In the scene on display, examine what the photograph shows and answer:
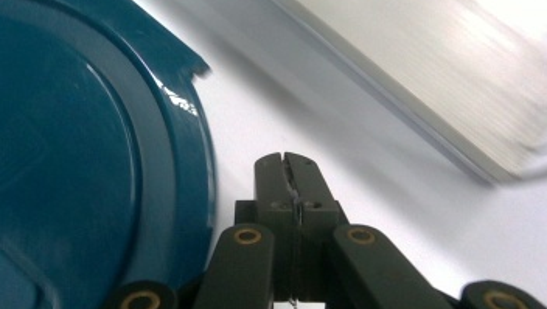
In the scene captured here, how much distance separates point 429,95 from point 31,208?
166mm

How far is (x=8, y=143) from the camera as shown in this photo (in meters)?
0.083

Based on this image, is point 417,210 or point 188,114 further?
point 417,210

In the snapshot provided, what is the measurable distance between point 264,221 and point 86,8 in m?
0.081

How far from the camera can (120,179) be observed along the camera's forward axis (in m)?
0.085

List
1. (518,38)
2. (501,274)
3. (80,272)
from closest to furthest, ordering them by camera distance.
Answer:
(80,272), (501,274), (518,38)

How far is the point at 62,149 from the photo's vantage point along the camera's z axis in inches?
3.34

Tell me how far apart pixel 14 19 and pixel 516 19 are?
22.6cm

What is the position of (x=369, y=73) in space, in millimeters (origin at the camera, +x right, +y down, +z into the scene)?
(48, -40, 173)

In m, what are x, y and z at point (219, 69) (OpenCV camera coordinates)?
(-0.028, -0.044, 0.173)

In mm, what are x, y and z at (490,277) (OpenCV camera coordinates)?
(101, 57, 161)

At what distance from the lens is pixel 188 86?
96mm

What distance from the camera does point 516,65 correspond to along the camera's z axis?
179 mm

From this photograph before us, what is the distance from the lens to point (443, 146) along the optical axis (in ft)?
0.573

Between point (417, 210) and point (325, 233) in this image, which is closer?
point (325, 233)

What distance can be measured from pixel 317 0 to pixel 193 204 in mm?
135

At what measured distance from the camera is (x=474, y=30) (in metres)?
0.182

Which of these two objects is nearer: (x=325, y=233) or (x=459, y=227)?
(x=325, y=233)

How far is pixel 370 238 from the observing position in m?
0.073

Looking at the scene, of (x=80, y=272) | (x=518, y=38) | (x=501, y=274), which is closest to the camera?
(x=80, y=272)

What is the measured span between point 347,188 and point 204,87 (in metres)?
0.086

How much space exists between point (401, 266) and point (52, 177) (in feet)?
0.275

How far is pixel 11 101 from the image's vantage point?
8.6cm
